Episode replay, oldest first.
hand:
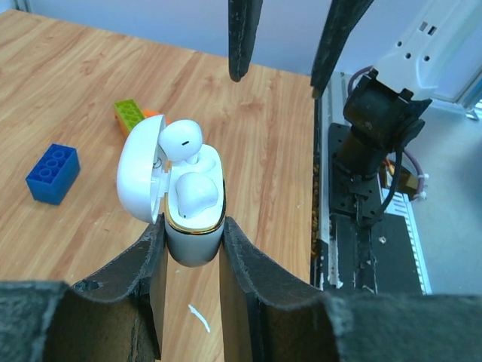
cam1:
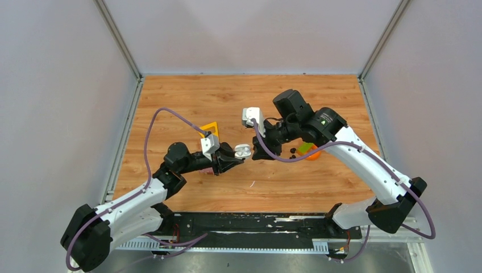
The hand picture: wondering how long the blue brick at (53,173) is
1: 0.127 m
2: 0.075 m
2
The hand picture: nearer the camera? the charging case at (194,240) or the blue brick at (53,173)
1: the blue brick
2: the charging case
2
